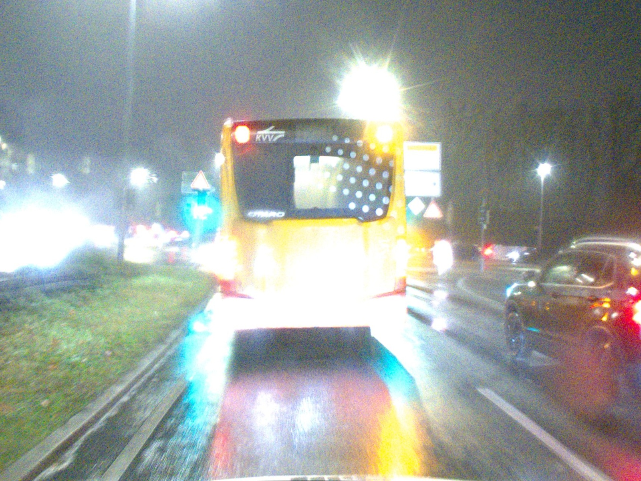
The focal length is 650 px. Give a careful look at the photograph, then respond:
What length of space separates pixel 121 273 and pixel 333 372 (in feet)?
30.0

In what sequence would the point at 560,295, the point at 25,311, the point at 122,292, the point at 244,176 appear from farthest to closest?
the point at 122,292 > the point at 25,311 > the point at 244,176 > the point at 560,295

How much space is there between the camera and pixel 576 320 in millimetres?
5951

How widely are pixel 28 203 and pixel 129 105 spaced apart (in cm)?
1030

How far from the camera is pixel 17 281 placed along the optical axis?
9127 mm

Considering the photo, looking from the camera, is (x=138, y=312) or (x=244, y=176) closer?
(x=244, y=176)

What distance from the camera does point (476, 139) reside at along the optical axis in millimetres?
30570

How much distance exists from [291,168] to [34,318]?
421 cm

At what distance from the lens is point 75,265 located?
475 inches

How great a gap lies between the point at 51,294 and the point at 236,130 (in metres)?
4.74

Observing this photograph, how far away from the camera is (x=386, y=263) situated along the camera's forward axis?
819 cm

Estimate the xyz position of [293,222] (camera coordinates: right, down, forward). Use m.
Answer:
(-0.33, -0.22, 8.09)

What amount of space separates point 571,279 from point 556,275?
7.0 inches

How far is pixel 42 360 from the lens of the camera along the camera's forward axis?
6996 mm

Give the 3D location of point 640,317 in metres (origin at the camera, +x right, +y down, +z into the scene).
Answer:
(2.77, 0.63, 5.65)

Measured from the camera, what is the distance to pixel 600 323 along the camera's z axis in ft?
19.0

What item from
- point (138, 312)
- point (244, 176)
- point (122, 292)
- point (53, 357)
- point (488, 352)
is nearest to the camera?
point (53, 357)

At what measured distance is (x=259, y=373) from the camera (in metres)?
7.46

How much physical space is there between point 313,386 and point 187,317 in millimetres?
4341

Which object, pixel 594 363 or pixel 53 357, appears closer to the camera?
pixel 594 363

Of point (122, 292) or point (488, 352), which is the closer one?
point (488, 352)

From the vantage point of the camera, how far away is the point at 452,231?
24.9 m

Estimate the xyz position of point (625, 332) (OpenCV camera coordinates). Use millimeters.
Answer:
(2734, 789, 5857)
